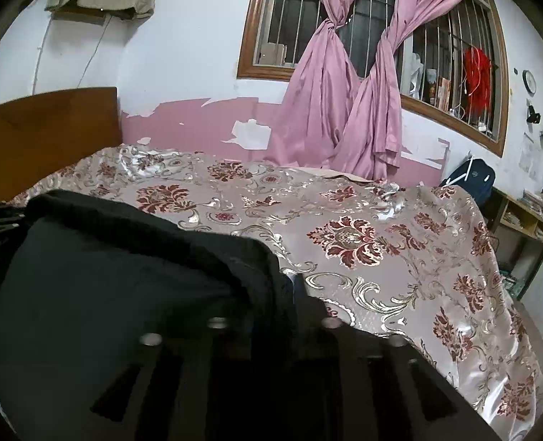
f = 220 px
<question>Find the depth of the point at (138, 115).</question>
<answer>Depth: 113.7 cm.</answer>
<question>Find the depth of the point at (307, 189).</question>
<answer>Depth: 77.4 cm.</answer>
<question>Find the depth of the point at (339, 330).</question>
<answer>Depth: 7.9 cm.</answer>
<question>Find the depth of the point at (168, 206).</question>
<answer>Depth: 45.1 cm.</answer>
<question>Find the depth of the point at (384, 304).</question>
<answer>Depth: 26.8 cm.</answer>
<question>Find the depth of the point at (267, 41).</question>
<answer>Depth: 91.4 cm.</answer>
